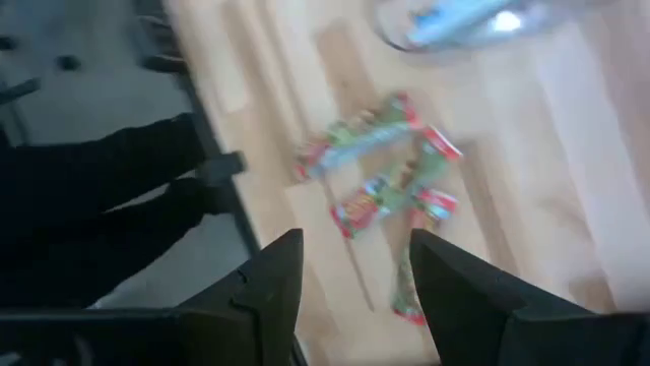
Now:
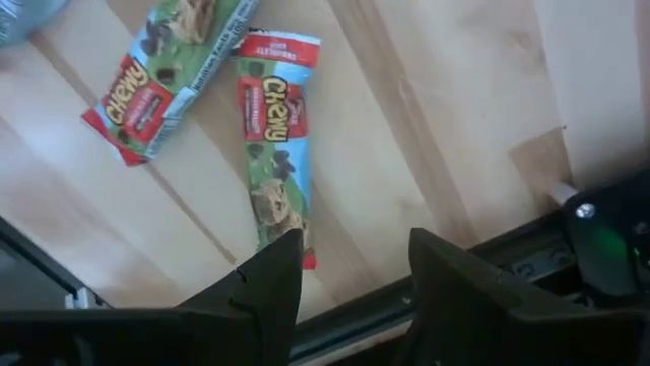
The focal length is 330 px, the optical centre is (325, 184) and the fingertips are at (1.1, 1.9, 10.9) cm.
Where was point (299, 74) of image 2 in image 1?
[443, 213]
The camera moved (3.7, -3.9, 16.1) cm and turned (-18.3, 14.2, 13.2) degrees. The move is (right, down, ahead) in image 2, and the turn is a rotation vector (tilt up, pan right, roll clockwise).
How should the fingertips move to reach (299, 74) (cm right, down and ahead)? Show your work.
Same point in image 1: (443, 213)
Lens distortion: small
Without the rotation = (443, 213) rotated by (18.3, -14.2, -13.2) degrees = (350, 90)
Shift in x = 350 − 299 = 51 px
Pixels from centre = 350 − 325 = 25 px
Depth = (focal length × move right − pixels from centre × move ahead) ÷ shift = (330 × 3.7 − 25 × 16.1) ÷ 51 = (1221 − 402.5) ÷ 51 = 818.5 ÷ 51 = 16.0 cm
Right of the camera = (x − centre x) × depth ÷ focal length = (299 − 325) × 16.0 ÷ 330 = -1.3 cm
Down from the camera = (y − centre y) × depth ÷ focal length = (74 − 184) × 16.0 ÷ 330 = -5.3 cm
From the fingertips = (right, down, depth) − fingertips = (-1.3, -5.3, 16.0) − (1.1, 1.9, 10.9) = (-2.4, -7.2, 5.1) cm
Between the fingers? no
